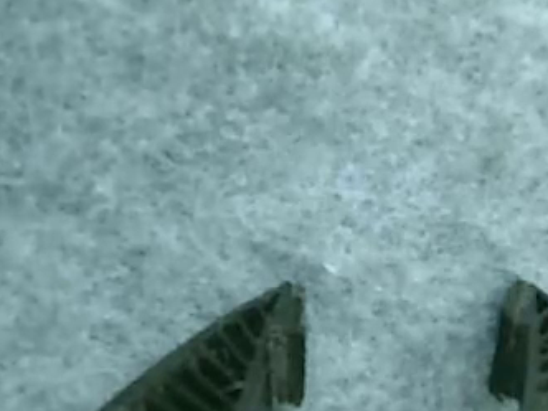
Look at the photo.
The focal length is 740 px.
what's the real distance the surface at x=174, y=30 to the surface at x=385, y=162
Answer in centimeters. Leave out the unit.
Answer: 3.8
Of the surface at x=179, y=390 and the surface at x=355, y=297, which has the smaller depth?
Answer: surface at x=179, y=390
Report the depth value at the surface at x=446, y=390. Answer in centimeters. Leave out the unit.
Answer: 12.1
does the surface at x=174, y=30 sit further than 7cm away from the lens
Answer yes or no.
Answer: Yes
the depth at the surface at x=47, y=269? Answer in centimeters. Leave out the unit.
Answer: 11.9
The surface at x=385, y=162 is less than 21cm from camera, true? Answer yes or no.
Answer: Yes
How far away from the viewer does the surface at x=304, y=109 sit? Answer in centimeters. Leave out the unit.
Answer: 11.4
